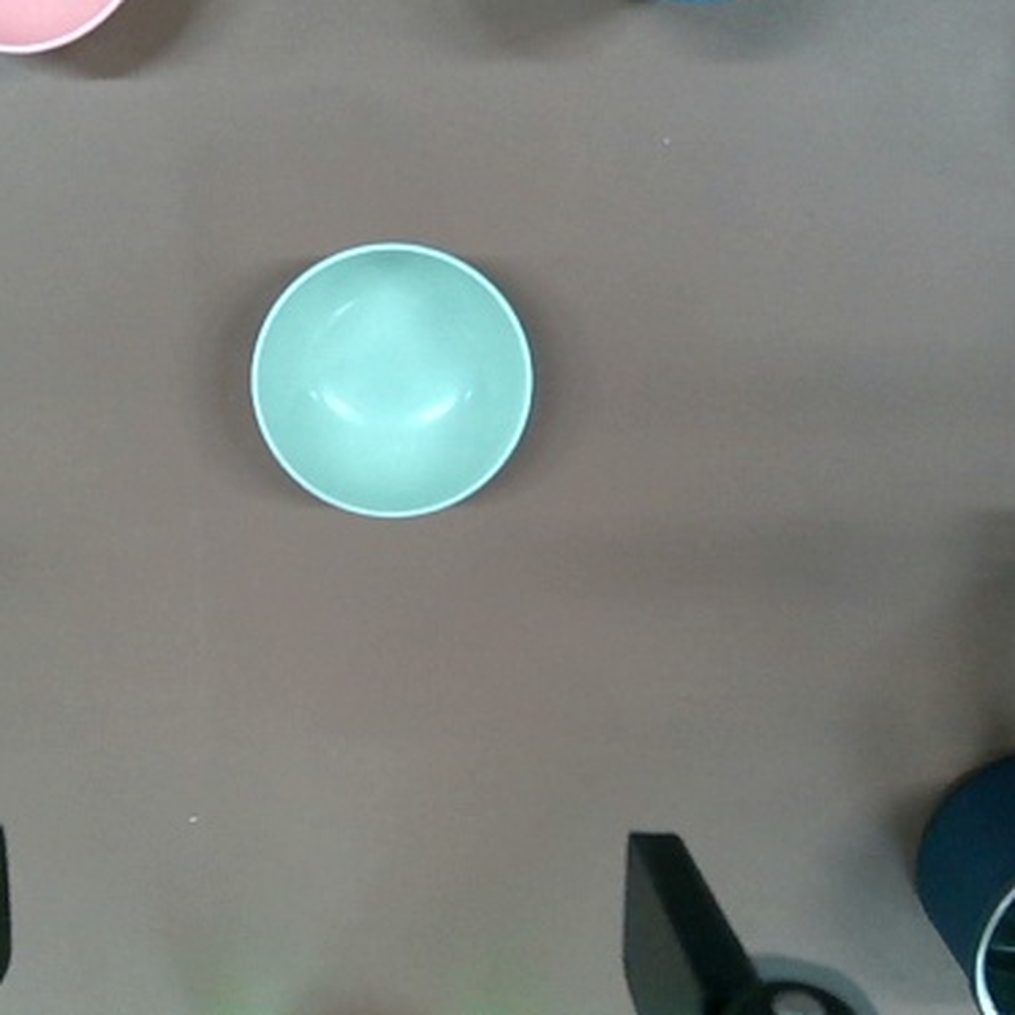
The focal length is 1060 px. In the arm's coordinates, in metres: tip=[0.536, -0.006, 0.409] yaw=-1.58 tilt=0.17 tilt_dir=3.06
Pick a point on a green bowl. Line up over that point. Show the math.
Green bowl: at (393, 371)
Where the gripper would land: (376, 366)
Gap right in the picture: about 0.009 m
Gap up in the picture: about -0.003 m
Picture right, in the arm's axes = (cos(yaw), sin(yaw)) = (cos(-1.58), sin(-1.58)) = (-0.009, -1.000)
Picture up, in the arm's axes = (-sin(yaw), cos(yaw)) = (1.000, -0.009)
Move = gap right * picture right + gap up * picture up = 0.009 * (-0.009, -1.000) + (-0.003) * (1.000, -0.009) = (-0.003, -0.009) m
New position = tip + move = (0.536, -0.006) + (-0.003, -0.009) = (0.533, -0.015) m
Distance to move = sqrt((-0.003)^2 + (-0.009)^2) = 0.009 m
Lined up before moving (within 0.02 m)? 0.009 < 0.02, so yes
